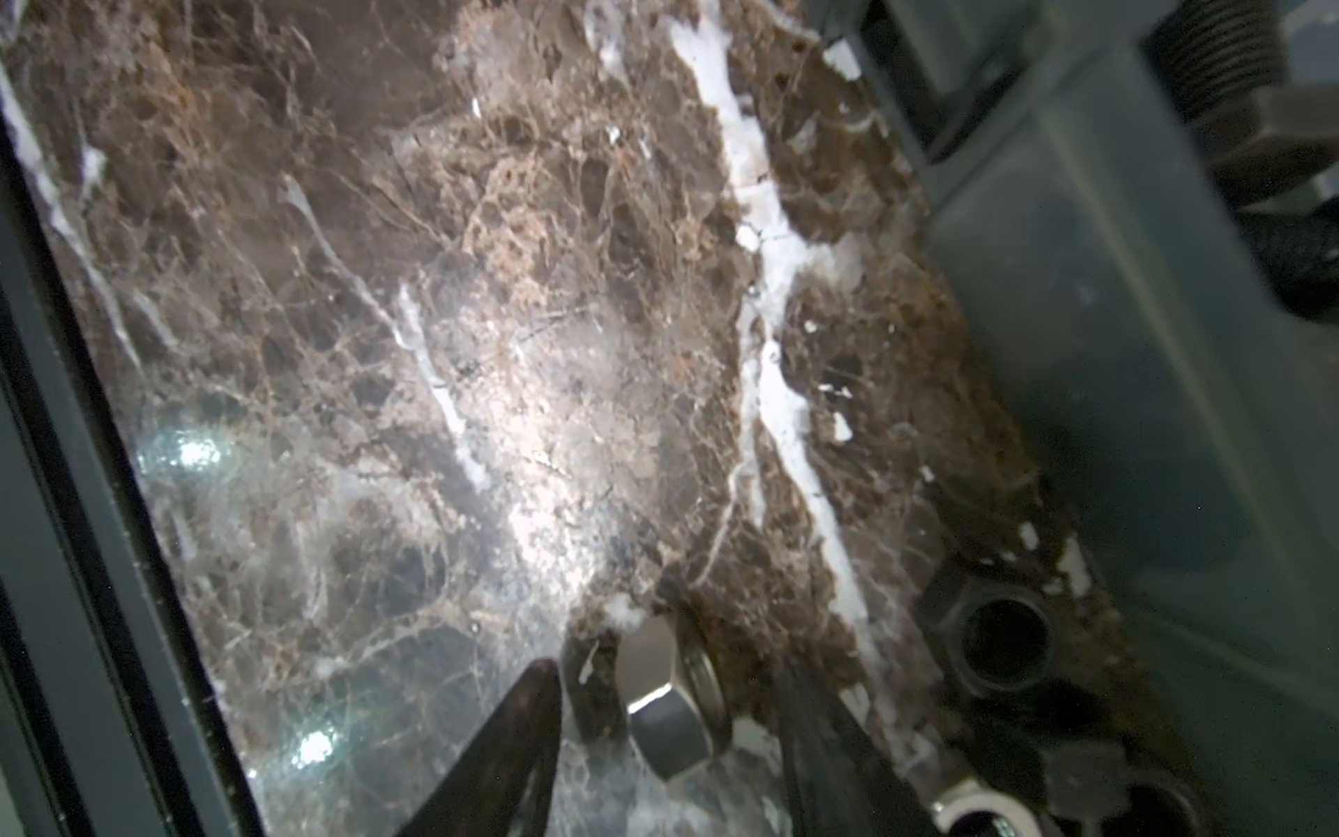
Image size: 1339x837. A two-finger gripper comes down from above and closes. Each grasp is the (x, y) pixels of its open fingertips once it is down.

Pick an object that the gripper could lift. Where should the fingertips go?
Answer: [[597, 702], [753, 621]]

